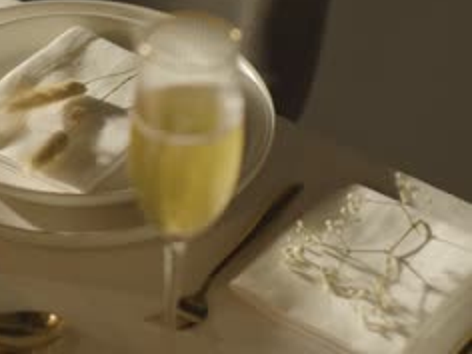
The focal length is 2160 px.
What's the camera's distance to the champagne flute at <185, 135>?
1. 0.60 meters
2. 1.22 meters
2

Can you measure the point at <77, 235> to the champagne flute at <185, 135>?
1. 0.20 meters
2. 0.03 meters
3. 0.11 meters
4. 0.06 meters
1

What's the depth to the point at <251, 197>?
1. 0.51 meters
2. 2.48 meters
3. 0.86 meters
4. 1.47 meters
4

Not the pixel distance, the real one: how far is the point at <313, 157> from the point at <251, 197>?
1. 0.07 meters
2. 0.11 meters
1

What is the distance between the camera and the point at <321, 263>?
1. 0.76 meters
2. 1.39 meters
2

